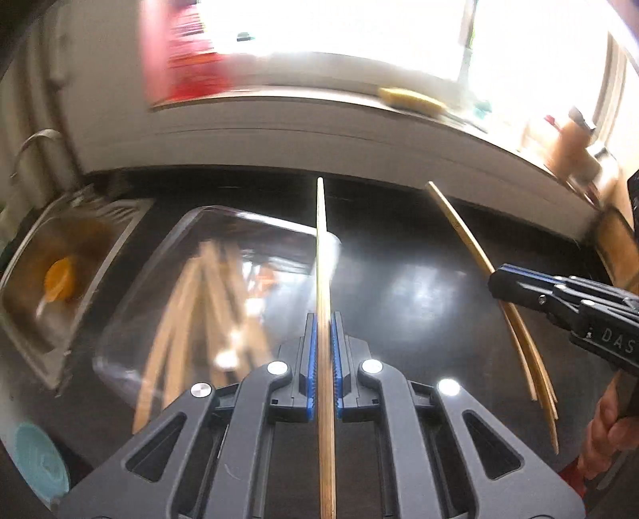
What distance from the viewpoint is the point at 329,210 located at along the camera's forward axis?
409 mm

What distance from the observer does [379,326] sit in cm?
28.0

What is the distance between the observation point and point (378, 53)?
0.304m

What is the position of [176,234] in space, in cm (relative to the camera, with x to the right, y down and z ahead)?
(-18.9, -3.2, 28.3)

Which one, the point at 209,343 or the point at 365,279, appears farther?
the point at 365,279

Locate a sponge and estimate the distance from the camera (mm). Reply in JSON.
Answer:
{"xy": [411, 100], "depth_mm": 306}

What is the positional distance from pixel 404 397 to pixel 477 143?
43.2 centimetres

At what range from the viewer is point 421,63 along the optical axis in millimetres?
301

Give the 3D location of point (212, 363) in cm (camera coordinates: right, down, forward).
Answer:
(-11.4, 11.2, 22.6)

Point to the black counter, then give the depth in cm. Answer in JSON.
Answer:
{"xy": [419, 288], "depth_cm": 32.2}

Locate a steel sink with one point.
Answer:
(60, 279)

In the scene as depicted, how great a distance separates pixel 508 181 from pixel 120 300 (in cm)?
69.7

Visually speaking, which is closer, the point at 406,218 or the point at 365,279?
the point at 365,279

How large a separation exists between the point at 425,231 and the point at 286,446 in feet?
1.257

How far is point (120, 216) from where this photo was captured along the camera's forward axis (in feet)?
1.178

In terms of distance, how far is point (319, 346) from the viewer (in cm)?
11.0

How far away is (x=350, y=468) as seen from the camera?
0.562 feet

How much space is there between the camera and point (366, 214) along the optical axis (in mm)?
411

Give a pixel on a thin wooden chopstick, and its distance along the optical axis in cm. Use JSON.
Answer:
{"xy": [320, 239], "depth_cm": 15.6}

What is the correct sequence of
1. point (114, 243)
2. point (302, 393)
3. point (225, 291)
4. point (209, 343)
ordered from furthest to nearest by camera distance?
point (114, 243) > point (225, 291) > point (209, 343) > point (302, 393)

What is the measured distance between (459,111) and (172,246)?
50.4 cm

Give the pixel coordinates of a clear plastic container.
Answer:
(248, 217)
